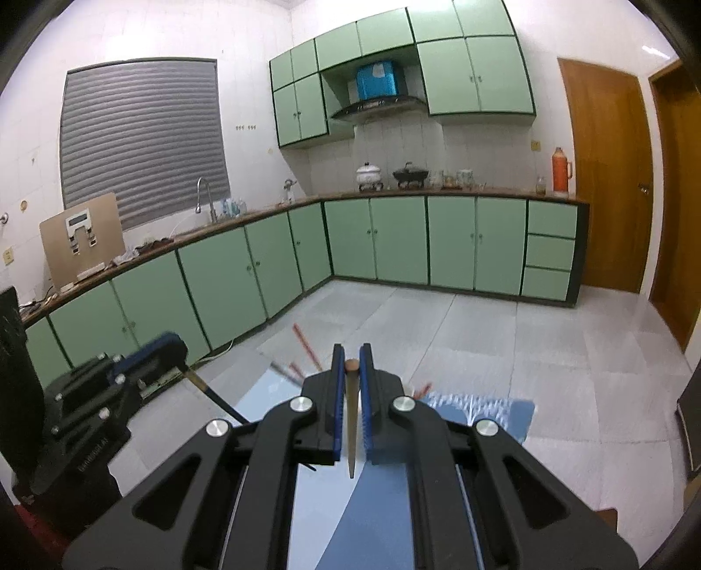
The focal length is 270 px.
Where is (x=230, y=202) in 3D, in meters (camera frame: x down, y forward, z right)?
(-0.724, 2.052, -1.032)

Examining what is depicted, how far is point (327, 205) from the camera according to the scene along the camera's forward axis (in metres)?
2.274

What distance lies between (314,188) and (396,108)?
1.393 meters

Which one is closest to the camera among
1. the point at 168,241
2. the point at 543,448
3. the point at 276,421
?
the point at 276,421

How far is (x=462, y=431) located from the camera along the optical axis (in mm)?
74

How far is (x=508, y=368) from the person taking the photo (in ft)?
3.812

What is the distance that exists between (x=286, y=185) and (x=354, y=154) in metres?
0.756

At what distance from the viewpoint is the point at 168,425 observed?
101.6 cm

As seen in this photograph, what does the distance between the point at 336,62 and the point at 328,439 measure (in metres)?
2.566

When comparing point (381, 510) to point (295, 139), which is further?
point (295, 139)

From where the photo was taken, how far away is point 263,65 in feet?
6.454

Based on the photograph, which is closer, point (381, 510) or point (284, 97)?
point (381, 510)

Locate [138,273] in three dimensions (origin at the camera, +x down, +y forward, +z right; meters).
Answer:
(-0.073, 1.089, -1.123)

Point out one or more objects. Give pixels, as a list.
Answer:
- tan wooden pointed chopstick (352, 421)

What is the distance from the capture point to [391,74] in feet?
5.560

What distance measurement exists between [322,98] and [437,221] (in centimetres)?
148.4

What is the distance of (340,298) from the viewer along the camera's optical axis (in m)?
2.164

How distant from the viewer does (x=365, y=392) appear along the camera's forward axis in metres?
0.093
